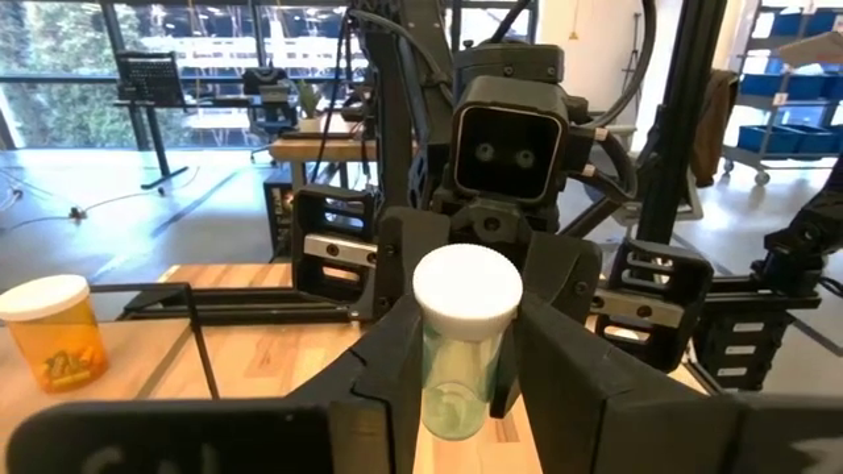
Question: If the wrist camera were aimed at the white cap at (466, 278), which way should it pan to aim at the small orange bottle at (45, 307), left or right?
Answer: left

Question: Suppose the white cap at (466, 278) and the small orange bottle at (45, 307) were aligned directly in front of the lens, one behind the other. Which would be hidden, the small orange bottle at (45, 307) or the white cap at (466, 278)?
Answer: the small orange bottle

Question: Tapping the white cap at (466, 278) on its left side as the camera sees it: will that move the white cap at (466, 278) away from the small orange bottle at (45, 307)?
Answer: yes

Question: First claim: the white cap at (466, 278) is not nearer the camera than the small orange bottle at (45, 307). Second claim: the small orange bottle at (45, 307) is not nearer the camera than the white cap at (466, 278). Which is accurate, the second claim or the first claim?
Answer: the second claim

